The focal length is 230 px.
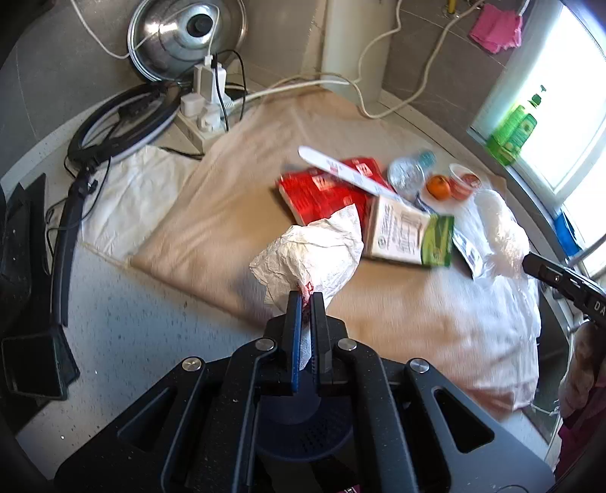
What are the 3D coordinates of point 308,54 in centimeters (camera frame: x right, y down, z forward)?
(1.1, -39.5, 38.4)

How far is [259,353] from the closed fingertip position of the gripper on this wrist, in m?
0.061

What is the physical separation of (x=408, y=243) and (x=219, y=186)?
0.756ft

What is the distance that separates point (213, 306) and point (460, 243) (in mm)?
328

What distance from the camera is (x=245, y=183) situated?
282 millimetres

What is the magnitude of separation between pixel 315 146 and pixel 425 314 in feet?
0.963

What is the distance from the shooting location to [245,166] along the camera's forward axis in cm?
29.9

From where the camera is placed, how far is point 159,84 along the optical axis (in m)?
0.329

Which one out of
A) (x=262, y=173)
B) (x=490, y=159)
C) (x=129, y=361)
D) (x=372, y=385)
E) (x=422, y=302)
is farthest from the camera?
(x=490, y=159)

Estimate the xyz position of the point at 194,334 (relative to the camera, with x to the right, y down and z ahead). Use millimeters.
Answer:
(-102, 88, 189)

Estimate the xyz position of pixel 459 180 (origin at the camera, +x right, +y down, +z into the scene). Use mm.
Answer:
(285, -110, 349)

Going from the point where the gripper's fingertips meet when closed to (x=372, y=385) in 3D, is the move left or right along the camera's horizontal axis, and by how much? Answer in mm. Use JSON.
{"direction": "right", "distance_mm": 20}

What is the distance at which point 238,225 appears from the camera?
0.803 ft

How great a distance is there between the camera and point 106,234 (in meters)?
0.211

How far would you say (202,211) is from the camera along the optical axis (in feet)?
0.806

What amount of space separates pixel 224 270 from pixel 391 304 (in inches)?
6.90

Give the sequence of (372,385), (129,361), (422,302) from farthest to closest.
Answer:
(422,302)
(129,361)
(372,385)

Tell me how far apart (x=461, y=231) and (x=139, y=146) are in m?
0.524

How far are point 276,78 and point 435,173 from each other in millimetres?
422

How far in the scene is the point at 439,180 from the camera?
1.165 feet

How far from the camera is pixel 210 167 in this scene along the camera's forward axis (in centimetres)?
28.2

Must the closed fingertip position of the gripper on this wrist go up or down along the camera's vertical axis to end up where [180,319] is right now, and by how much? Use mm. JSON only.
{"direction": "down", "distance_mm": 41}

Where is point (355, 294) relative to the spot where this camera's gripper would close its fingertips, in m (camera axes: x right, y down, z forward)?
(0.053, 0.021, 0.100)

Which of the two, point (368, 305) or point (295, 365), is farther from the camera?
point (368, 305)

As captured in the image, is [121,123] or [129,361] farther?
[121,123]

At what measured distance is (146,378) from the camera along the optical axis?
6.01 inches

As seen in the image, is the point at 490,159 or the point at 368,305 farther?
the point at 490,159
